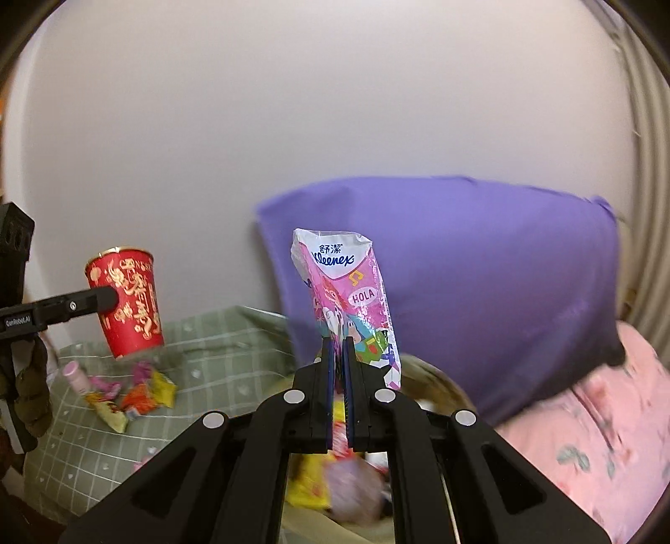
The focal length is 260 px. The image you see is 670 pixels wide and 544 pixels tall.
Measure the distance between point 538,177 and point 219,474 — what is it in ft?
2.423

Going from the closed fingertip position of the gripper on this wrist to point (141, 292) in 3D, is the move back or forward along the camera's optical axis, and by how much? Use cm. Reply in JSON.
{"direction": "forward", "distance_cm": 3.9}

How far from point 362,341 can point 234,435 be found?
3.13 inches

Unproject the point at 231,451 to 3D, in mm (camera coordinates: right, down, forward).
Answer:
(-31, 50, 60)

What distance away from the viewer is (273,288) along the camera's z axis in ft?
1.434

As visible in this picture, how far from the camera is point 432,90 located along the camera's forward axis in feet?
1.109

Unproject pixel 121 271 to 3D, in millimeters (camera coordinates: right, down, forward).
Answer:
(-173, -8, 154)

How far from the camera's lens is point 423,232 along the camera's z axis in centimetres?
33.2

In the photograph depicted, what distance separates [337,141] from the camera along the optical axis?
355 mm

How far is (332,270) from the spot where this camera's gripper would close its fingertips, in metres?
0.048

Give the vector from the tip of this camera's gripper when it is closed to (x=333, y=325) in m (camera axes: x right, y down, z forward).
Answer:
(-0.002, -0.015, -0.002)

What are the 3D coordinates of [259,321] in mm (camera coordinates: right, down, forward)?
(-123, 63, 401)

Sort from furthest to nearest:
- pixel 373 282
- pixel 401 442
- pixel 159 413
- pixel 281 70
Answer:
pixel 159 413 > pixel 281 70 > pixel 373 282 > pixel 401 442

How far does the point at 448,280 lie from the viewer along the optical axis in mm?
332

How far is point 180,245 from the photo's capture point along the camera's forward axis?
0.369m

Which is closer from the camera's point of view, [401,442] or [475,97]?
[401,442]

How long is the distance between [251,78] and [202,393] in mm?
503

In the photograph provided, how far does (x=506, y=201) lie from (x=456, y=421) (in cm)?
45.7

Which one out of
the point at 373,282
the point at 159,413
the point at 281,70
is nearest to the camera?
the point at 373,282

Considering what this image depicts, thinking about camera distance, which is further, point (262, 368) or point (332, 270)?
point (262, 368)

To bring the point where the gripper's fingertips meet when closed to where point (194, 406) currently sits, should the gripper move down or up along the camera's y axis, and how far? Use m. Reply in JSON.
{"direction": "down", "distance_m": 0.169}

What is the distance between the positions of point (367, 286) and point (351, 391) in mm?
76

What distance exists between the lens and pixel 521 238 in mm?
358

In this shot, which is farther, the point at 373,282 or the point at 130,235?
the point at 130,235

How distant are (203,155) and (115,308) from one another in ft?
0.896

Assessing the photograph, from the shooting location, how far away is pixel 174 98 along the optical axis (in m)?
0.261

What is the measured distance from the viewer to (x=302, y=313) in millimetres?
349
